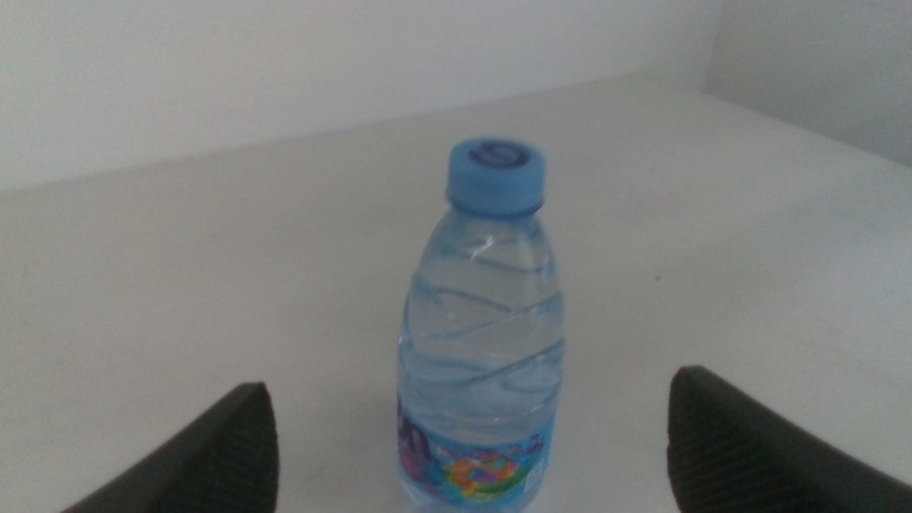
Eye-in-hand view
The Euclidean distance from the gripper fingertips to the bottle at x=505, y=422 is 11.1 cm.
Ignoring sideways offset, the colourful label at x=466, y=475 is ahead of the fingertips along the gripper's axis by 9.6 cm.
